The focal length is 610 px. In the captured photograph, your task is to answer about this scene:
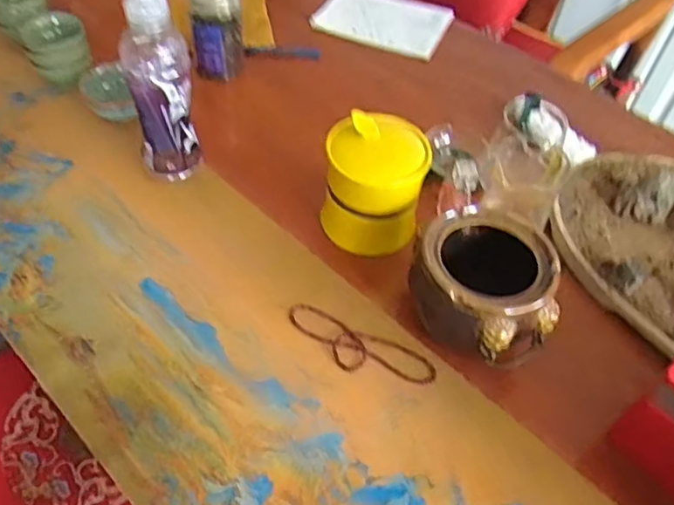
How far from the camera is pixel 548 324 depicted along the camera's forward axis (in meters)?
0.55

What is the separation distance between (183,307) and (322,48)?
500 millimetres

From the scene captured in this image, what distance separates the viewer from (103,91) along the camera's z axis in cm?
78.3

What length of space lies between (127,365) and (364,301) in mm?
244

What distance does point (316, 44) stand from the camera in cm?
94.2

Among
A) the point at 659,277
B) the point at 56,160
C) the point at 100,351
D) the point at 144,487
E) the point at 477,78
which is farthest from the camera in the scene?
the point at 477,78

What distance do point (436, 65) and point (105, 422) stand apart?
2.247 feet

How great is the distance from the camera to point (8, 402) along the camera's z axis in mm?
846

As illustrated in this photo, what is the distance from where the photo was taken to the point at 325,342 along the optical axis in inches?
23.84

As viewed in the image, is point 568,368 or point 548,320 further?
point 568,368

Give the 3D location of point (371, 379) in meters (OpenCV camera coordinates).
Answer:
(0.033, 0.122, 0.584)

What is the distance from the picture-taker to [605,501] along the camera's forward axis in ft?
1.72

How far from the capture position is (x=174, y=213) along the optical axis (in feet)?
2.28

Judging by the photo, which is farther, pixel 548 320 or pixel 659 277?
pixel 659 277

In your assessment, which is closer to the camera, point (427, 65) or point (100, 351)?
point (100, 351)

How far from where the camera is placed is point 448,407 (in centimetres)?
56.8

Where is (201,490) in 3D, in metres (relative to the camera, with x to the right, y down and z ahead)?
(-0.114, 0.200, 0.510)

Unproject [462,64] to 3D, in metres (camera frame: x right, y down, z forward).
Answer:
(0.189, -0.285, 0.922)

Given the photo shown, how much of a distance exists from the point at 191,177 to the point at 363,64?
1.160 ft

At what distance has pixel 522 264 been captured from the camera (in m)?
0.58

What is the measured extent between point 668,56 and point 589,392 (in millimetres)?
1321

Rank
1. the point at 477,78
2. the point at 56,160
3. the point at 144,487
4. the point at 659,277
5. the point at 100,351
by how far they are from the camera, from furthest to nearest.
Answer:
the point at 477,78 → the point at 56,160 → the point at 659,277 → the point at 100,351 → the point at 144,487

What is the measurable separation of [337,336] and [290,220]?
23.7 centimetres
